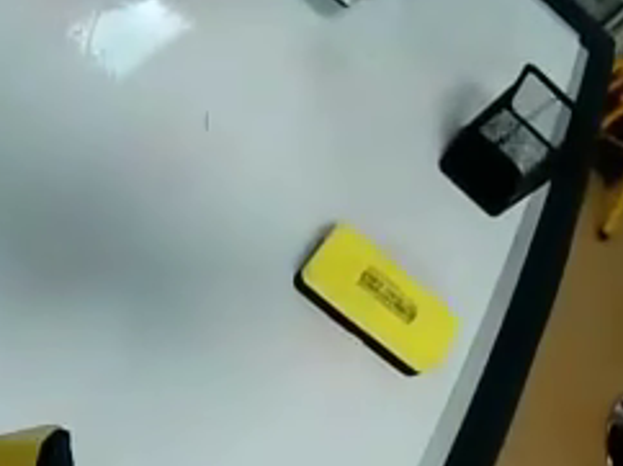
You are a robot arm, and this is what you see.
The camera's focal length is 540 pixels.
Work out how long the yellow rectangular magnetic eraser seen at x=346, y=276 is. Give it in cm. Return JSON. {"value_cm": 11.2}
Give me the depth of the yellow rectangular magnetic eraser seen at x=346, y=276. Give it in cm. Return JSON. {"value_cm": 34.5}
